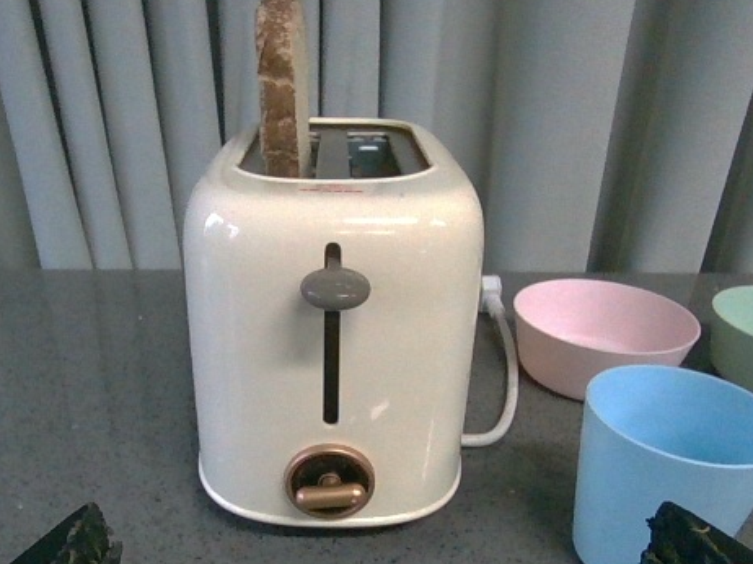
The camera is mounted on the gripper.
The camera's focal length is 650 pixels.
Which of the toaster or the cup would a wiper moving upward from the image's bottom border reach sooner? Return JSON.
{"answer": "the cup"}
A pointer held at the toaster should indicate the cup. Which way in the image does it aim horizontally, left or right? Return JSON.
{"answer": "right"}
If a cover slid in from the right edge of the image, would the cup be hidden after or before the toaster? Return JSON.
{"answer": "before"}
